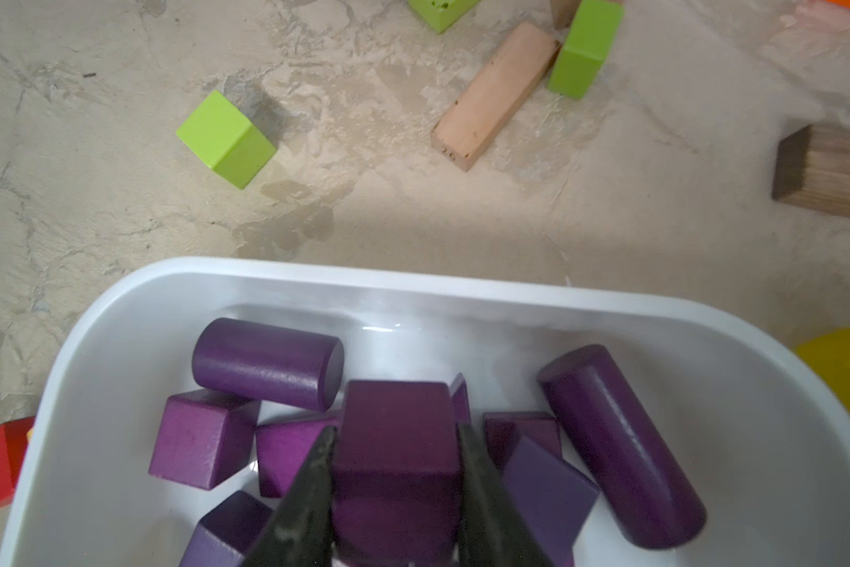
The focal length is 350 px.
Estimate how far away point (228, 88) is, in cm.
22.0
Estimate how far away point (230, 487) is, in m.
0.171
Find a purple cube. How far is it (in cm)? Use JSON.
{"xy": [208, 422], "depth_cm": 14.8}
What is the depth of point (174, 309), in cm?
14.8
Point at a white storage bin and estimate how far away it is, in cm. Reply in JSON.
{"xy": [760, 433], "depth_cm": 10.5}
